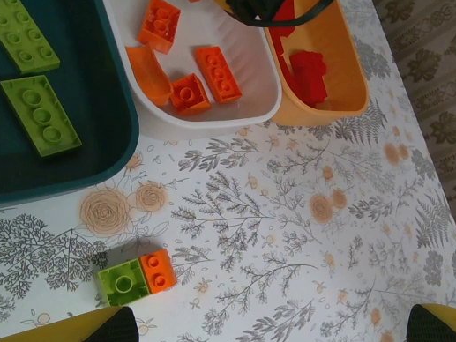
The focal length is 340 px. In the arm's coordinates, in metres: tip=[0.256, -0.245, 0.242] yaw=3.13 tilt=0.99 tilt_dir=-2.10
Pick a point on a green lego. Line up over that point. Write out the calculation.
Green lego: at (3, 12)
Spot straight below the gripper: (96, 326)
Error right in the picture ≈ -0.107 m
Error up in the picture ≈ 0.236 m
Picture right, in the arm's axes = (cos(yaw), sin(yaw)) = (cos(3.13), sin(3.13)) = (-1.000, 0.012)
Picture up, in the arm's axes = (-sin(yaw), cos(yaw)) = (-0.012, -1.000)
Move = error right * picture right + error up * picture up = -0.107 * (-1.000, 0.012) + 0.236 * (-0.012, -1.000) = (0.104, -0.237) m
New position = tip + move = (0.256, -0.245) + (0.104, -0.237) = (0.360, -0.482) m
Distance to move = sqrt(0.104^2 + (-0.237)^2) = 0.259 m
Lined up already (within 0.02 m)? 0.259 >= 0.02, so no
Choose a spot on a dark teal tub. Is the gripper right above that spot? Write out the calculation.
Dark teal tub: at (90, 85)
Spot straight below the gripper: (96, 326)
Error right in the picture ≈ -0.038 m
Error up in the picture ≈ 0.193 m
Picture right, in the arm's axes = (cos(yaw), sin(yaw)) = (cos(3.13), sin(3.13)) = (-1.000, 0.012)
Picture up, in the arm's axes = (-sin(yaw), cos(yaw)) = (-0.012, -1.000)
Move = error right * picture right + error up * picture up = -0.038 * (-1.000, 0.012) + 0.193 * (-0.012, -1.000) = (0.036, -0.193) m
New position = tip + move = (0.256, -0.245) + (0.036, -0.193) = (0.292, -0.438) m
Distance to move = sqrt(0.036^2 + (-0.193)^2) = 0.196 m
Lined up (within 0.02 m)? 0.196 >= 0.02, so no
